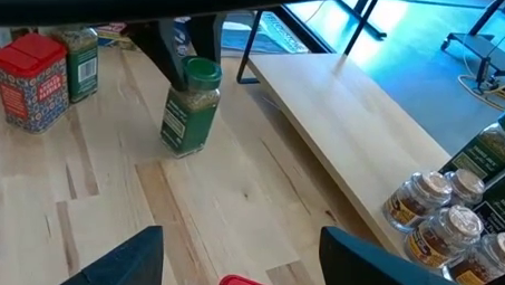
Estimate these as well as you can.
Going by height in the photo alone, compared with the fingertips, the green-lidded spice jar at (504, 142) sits higher.
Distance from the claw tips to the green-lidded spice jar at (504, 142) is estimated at 384 millimeters.
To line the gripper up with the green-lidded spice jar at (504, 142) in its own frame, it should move 285 millimeters to the right and 36 millimeters down.
